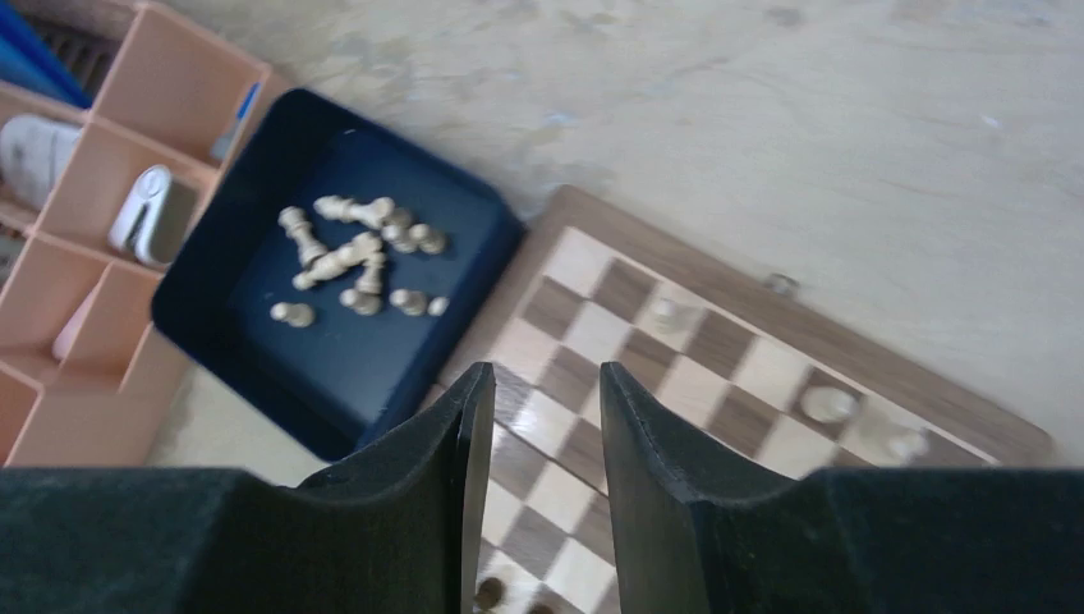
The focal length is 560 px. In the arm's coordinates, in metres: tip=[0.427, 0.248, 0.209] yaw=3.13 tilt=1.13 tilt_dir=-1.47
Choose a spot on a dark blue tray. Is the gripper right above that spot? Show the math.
Dark blue tray: at (336, 376)
Spot straight below the gripper: (626, 408)
Error right in the image ~ -0.194 m
Error up in the image ~ 0.023 m
Image right, in the arm's axes = (cos(yaw), sin(yaw)) = (cos(3.13), sin(3.13)) = (-1.000, 0.012)
Image up, in the arm's axes = (-sin(yaw), cos(yaw)) = (-0.012, -1.000)
Move = error right * image right + error up * image up = -0.194 * (-1.000, 0.012) + 0.023 * (-0.012, -1.000) = (0.194, -0.025) m
New position = tip + move = (0.427, 0.248) + (0.194, -0.025) = (0.621, 0.223) m
Distance to move = sqrt(0.194**2 + (-0.025)**2) = 0.196 m
Lined up (within 0.02 m)? 0.196 >= 0.02, so no
